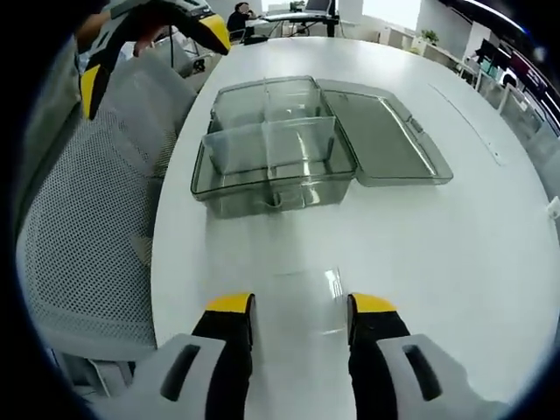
**Question:** Estimate depth: the point at [151, 121]. Tell me briefly.
**Answer:** That's 215 millimetres.

**Question:** Relative to the camera, is the point at [319, 140] farther off than the point at [206, 84]?
**Answer:** No.

**Question:** Can you tell how far the point at [165, 101] is from the camera? Tell me briefly.
**Answer:** The point at [165, 101] sits about 225 millimetres away.

